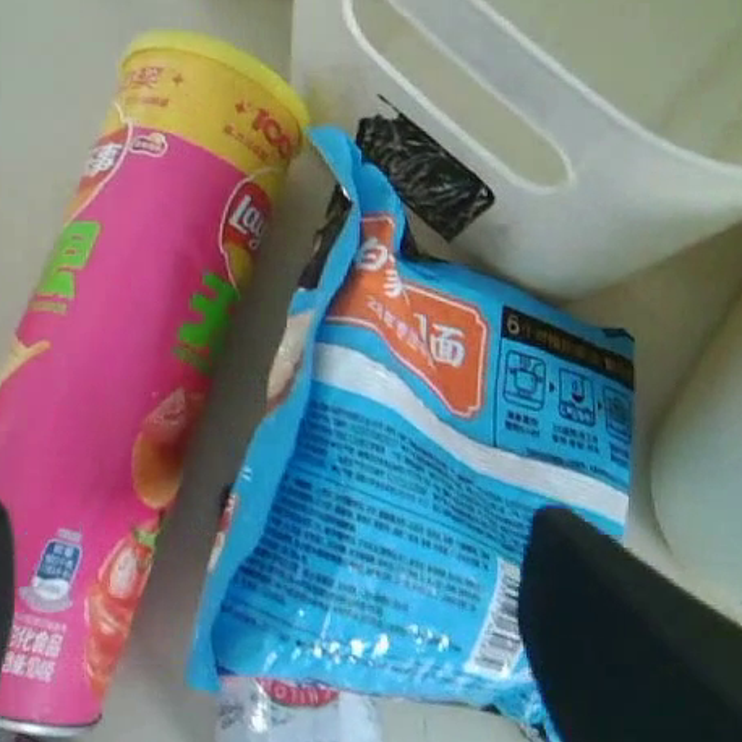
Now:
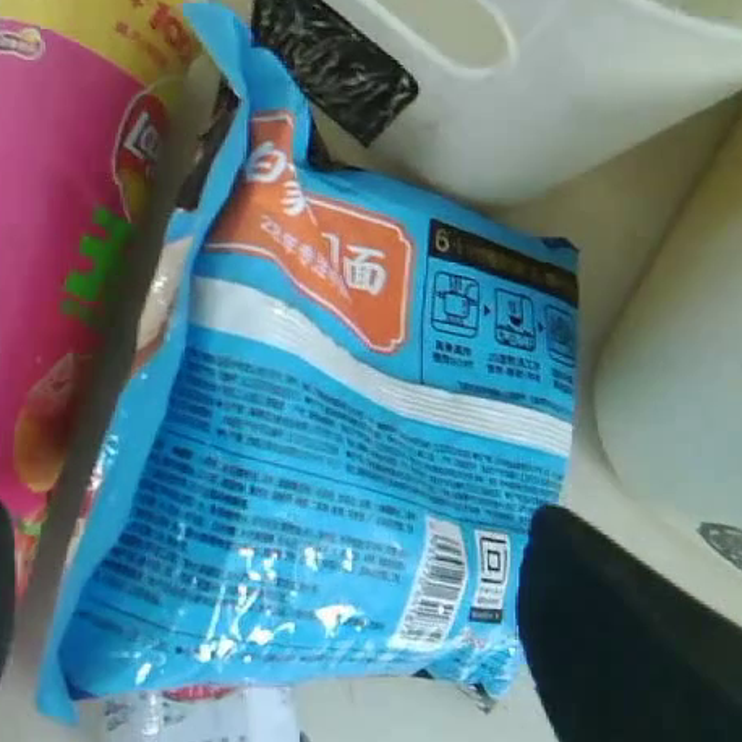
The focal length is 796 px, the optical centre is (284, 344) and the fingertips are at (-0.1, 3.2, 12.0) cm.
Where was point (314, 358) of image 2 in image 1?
[409, 415]
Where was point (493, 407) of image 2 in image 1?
[557, 472]
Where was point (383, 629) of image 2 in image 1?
[460, 652]
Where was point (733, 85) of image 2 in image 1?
out of view
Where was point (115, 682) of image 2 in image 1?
[249, 665]
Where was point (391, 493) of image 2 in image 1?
[469, 534]
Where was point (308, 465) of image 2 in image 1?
[403, 502]
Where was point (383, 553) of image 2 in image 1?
[462, 584]
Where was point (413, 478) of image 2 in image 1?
[488, 526]
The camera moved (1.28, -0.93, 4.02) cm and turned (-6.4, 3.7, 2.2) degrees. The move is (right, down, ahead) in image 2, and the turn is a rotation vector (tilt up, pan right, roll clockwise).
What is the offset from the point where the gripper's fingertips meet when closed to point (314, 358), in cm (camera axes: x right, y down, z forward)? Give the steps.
Same point in image 1: (409, 415)
Lens distortion: small
Corrected for the turn = (409, 415) rotated by (6.4, -3.7, -2.2) degrees = (357, 322)
Disparity in x = 357 − 314 = 43 px
Pixels from centre = 357 − 284 = 73 px
Depth = (focal length × move right − pixels from centre × move ahead) ÷ disparity = (796 × 1.28 − 73 × 4.02) ÷ 43 = (1018.88 − 293.46) ÷ 43 = 725.42 ÷ 43 = 16.9 cm
Right of the camera = (x − centre x) × depth ÷ focal length = (314 − 284) × 16.9 ÷ 796 = 0.6 cm
Down from the camera = (y − centre y) × depth ÷ focal length = (358 − 344) × 16.9 ÷ 796 = 0.3 cm
From the fingertips = (right, down, depth) − fingertips = (0.6, 0.3, 16.9) − (-0.1, 3.2, 12.0) = (0.7, -2.9, 4.9) cm
Would the fingertips close on that exact spot? no
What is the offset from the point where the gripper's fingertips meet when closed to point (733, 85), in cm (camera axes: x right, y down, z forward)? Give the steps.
Same point in image 1: out of view, so can't triangulate
Depth ≈ 15.6 cm
Right of the camera = (x − centre x) × depth ÷ focal length = (733 − 284) × 15.6 ÷ 796 = 8.8 cm
Down from the camera = (y − centre y) × depth ÷ focal length = (85 − 344) × 15.6 ÷ 796 = -5.1 cm
From the fingertips = (right, down, depth) − fingertips = (8.8, -5.1, 15.6) − (-0.1, 3.2, 12.0) = (8.9, -8.3, 3.6) cm
Would the fingertips close on that exact spot? no
